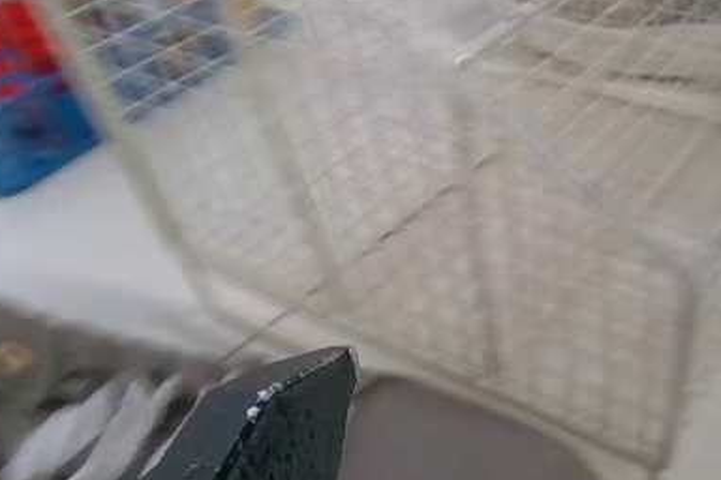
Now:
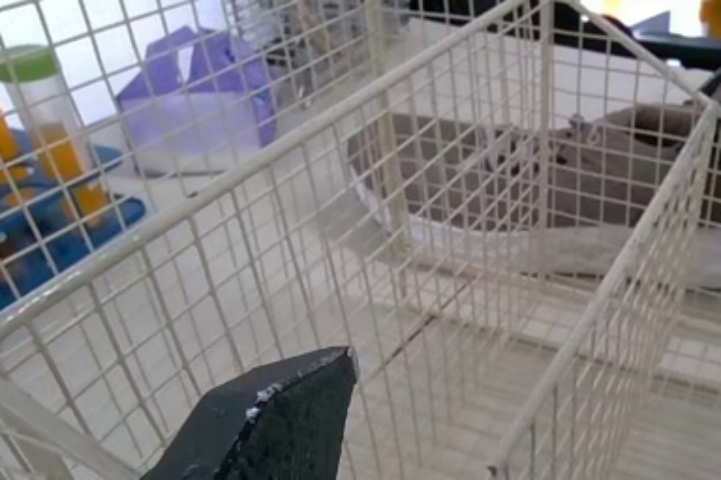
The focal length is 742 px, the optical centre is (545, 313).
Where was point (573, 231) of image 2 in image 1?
[687, 25]
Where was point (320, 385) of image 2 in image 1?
on the gripper
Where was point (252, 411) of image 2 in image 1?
on the gripper
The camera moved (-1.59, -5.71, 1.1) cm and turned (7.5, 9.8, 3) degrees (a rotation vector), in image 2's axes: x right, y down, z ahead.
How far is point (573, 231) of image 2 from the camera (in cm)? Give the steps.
Match in image 1: (687, 25)
Lens distortion: small
Corrected for the turn = (687, 25) rotated by (-7.5, -9.8, -3) degrees = (543, 132)
Disparity in y = 132 − 231 = -99 px
Pixels from centre = 132 − 313 = -181 px
Depth = (focal length × move down − pixels from centre × move ahead) / disparity = (742 × (-5.71) − (-181) × 1.1) / (-99) = (-4236.82 − (-199.1)) / (-99) = -4037.72 / (-99) = 40.8 cm
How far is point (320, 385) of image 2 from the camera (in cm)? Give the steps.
Match in image 1: it moves with the camera, so can't triangulate
Depth by eye ≈ 8.7 cm
